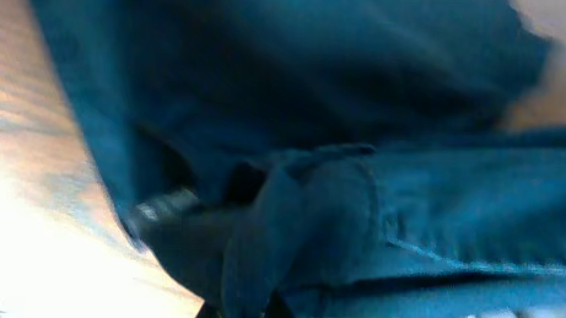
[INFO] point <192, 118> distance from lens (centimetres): 28
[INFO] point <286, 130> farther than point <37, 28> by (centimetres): 8
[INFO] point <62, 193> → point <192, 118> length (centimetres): 10
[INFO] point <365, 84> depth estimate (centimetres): 35
